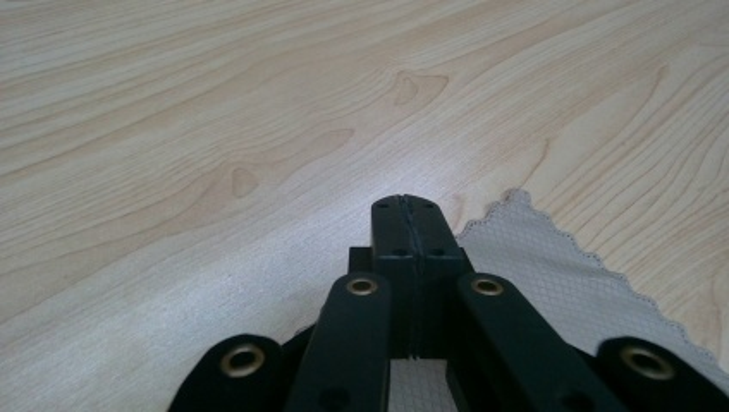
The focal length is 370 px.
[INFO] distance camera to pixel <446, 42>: 22 centimeters
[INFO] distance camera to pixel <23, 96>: 17 centimeters
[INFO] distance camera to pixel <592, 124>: 20 centimeters
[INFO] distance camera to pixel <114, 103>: 17 centimeters
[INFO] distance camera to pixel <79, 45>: 19 centimeters
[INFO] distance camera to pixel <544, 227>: 17 centimeters
